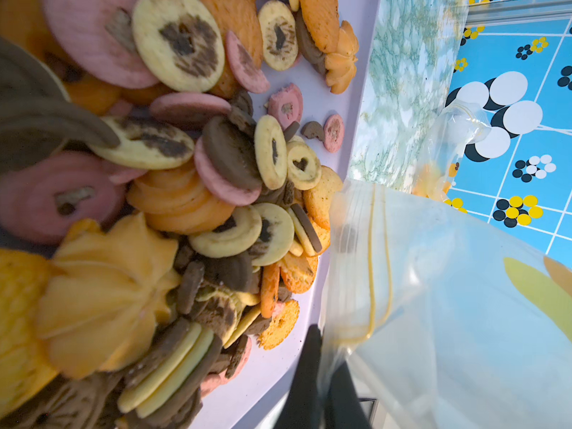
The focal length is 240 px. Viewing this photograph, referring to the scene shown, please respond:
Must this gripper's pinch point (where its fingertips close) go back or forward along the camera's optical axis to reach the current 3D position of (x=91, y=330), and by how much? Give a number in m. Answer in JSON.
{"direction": "back", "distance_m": 0.025}

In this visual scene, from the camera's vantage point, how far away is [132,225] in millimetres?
87

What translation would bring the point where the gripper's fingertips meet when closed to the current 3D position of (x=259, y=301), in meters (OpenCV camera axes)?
(-0.027, 0.001, 0.048)

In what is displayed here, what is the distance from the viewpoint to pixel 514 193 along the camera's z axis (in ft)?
1.847

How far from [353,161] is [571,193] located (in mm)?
646

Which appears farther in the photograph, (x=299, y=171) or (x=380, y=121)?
(x=380, y=121)

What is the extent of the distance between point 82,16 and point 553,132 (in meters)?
0.842

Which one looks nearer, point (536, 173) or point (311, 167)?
point (311, 167)

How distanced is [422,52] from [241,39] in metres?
0.384

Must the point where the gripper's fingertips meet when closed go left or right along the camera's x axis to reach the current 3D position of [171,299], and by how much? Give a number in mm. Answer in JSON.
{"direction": "left", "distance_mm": 54}

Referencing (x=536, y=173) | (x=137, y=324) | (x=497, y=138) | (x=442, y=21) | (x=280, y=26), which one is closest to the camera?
(x=137, y=324)

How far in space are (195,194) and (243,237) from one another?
2.4 cm

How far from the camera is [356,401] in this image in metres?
0.061

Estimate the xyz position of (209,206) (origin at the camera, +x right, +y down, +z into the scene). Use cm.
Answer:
(-2.8, -0.3, 9.6)

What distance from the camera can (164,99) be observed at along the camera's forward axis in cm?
8.9

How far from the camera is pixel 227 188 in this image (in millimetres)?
94

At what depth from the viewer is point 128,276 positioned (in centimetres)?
7.8

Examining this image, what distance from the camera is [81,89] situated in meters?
0.080

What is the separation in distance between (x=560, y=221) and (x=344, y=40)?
73.4 centimetres

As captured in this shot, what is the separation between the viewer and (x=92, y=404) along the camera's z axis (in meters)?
0.091

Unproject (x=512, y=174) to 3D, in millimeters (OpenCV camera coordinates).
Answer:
(601, -99, 563)

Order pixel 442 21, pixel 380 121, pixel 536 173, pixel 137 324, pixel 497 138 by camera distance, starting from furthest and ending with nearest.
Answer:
pixel 497 138, pixel 536 173, pixel 442 21, pixel 380 121, pixel 137 324

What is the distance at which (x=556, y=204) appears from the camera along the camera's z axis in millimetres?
510

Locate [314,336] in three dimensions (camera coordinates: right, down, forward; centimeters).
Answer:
(1.1, 4.0, 8.6)

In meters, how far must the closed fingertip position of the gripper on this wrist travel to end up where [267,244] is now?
0.041

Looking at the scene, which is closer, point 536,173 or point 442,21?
point 442,21

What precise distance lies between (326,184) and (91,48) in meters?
0.112
